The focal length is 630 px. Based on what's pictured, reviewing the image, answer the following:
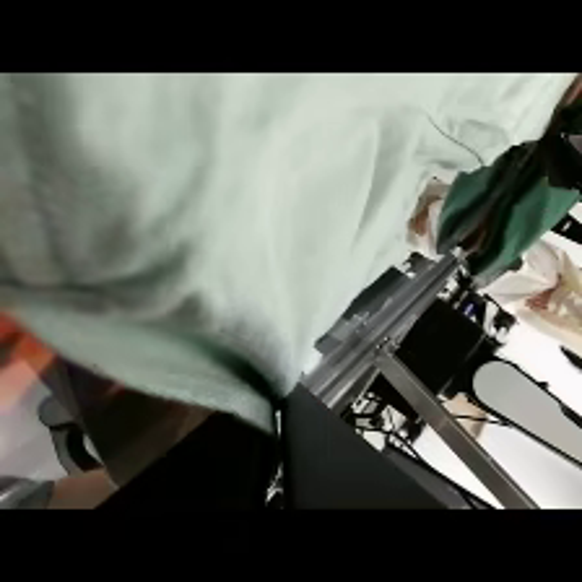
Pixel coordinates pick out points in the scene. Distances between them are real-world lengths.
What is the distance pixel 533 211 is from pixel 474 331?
24.3 centimetres

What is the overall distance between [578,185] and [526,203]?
0.086 metres

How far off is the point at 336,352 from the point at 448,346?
0.714ft

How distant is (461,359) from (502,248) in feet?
0.933

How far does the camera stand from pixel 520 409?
672 millimetres

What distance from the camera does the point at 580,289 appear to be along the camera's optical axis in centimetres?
193.3

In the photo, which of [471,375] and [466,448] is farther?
[471,375]

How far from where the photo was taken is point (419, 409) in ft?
1.747

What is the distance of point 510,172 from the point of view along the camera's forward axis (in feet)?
2.599

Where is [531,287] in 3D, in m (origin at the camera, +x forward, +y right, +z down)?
(1.949, 0.812, -0.044)

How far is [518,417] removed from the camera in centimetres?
67.1

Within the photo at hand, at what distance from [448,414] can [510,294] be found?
160.2 centimetres

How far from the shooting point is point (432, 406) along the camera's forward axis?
53.1cm

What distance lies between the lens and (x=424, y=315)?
70.3cm

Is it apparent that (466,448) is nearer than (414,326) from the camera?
Yes

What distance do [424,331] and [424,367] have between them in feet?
0.136

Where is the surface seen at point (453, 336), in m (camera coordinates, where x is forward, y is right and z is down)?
(0.693, 0.202, 0.039)

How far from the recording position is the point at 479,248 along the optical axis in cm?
92.1

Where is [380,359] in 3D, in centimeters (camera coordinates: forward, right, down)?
(56.2, 9.8, 5.3)

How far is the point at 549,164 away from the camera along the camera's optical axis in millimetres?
755
